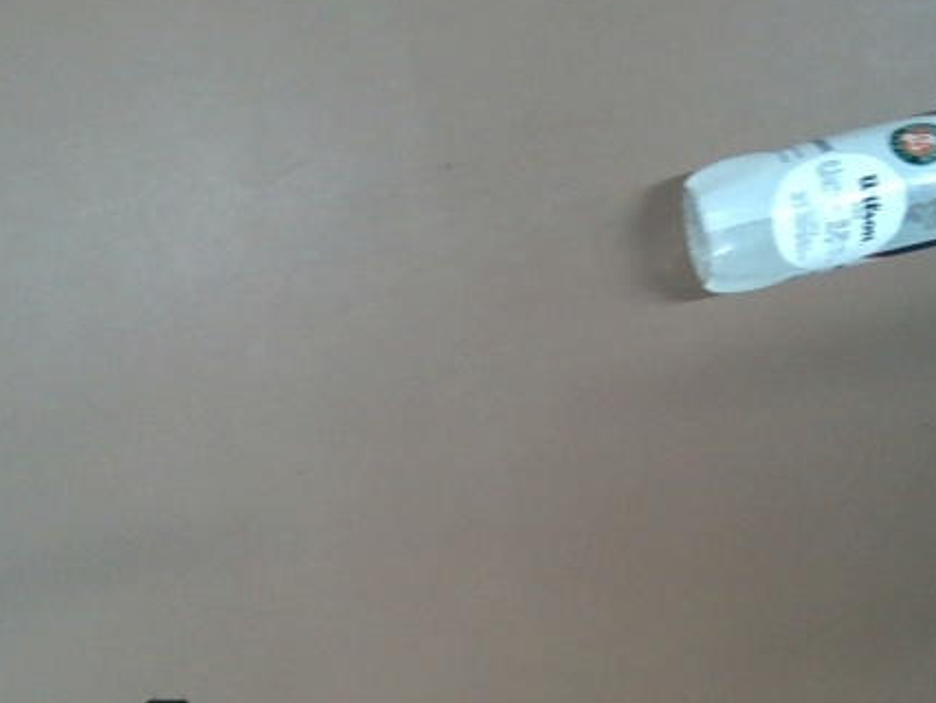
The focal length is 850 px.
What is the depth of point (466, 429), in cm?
56.4
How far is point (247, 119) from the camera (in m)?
0.516
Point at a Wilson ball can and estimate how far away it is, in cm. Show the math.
Location: (888, 190)
Edge pixels: (886, 123), (916, 249)
Size in pixels = √((916 − 886)² + (249 − 123)²) = 130 px
Physical size ≈ 6.9 cm
Depth = focal length × physical size ÷ size in pixels = 850 × 6.9 ÷ 130 = 45.1 cm
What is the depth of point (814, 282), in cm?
53.1
